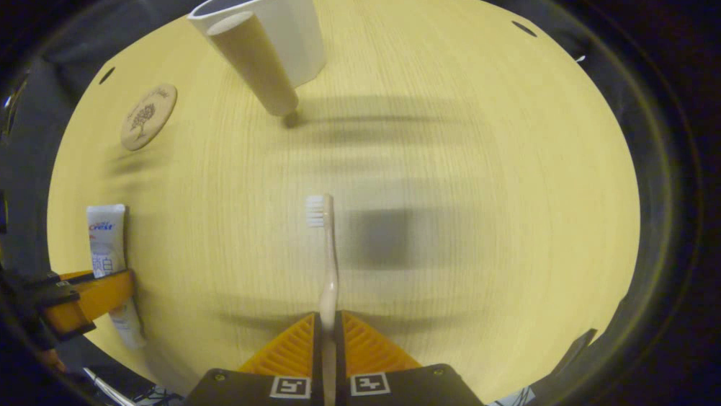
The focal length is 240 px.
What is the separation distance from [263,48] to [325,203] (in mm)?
107

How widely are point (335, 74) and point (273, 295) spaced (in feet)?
0.636

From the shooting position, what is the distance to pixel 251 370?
0.215 feet

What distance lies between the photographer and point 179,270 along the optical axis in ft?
0.439

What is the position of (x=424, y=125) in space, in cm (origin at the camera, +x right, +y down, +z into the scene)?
(4.7, -6.2, 15.4)

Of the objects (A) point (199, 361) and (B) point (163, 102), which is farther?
(B) point (163, 102)

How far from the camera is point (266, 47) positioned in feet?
0.239

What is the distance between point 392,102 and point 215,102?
150 mm

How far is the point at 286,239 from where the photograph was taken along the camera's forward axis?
0.462ft

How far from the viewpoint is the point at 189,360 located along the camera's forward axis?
0.388 feet

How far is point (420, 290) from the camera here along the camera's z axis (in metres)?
0.138

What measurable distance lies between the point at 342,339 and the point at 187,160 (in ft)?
0.612

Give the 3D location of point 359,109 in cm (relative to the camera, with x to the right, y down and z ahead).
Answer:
(0.1, -7.7, 15.6)

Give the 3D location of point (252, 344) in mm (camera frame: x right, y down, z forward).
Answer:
(-75, 119, 127)

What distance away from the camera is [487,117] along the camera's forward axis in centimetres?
15.7

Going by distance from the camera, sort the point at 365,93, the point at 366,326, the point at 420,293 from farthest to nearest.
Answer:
the point at 365,93
the point at 420,293
the point at 366,326

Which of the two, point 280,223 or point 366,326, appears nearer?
point 366,326

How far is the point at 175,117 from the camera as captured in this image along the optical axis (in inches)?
6.09

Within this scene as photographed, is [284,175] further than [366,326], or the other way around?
[284,175]

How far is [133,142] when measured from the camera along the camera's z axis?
146 millimetres

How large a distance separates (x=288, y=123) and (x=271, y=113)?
26 mm

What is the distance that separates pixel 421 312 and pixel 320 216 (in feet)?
0.325

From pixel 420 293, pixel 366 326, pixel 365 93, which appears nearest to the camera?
pixel 366 326
